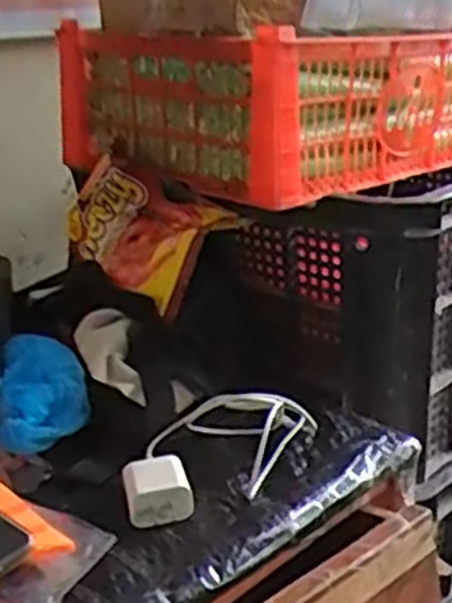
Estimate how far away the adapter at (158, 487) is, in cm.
60.5
